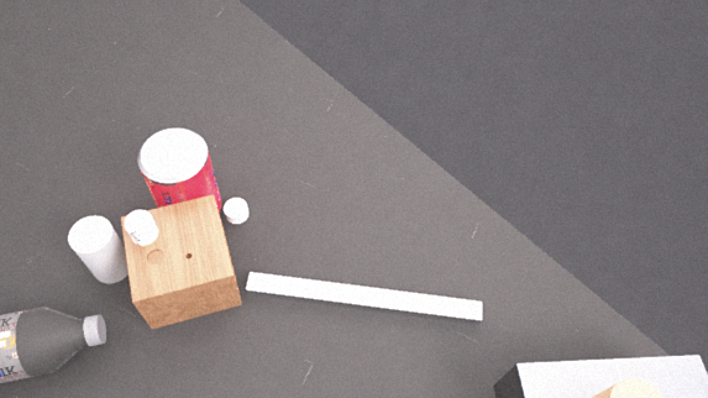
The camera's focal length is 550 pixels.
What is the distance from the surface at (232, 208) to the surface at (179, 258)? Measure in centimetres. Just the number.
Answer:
12
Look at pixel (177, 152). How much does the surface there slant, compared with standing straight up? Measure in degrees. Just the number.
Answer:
90
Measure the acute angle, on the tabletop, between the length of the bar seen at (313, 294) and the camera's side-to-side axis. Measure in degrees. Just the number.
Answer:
6
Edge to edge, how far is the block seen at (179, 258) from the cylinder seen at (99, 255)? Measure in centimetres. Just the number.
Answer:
1
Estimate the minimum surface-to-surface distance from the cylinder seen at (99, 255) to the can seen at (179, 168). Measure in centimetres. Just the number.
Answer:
6
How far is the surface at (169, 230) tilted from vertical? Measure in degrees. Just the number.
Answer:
90
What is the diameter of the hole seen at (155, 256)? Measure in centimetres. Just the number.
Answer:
2
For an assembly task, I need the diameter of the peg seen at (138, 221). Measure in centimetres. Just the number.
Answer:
3
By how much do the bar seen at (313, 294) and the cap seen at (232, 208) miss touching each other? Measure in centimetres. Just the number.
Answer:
8
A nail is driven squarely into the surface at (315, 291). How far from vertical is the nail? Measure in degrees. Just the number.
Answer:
1
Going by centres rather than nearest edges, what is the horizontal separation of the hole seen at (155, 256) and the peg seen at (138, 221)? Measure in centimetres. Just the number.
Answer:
3
